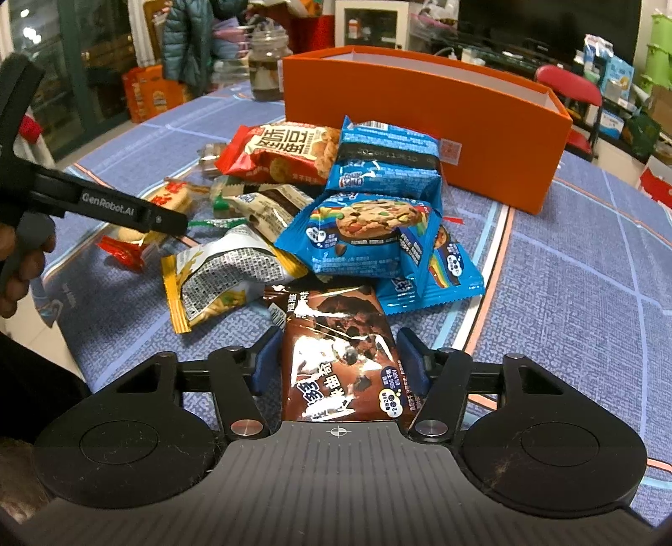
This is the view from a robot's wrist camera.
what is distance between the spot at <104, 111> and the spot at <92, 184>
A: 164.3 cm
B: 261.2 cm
B
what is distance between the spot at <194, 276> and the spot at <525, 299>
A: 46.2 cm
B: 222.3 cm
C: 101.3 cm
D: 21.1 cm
D
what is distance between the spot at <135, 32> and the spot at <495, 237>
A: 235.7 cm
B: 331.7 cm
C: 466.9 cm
A
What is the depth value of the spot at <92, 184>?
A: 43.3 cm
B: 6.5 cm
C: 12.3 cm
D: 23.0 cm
C
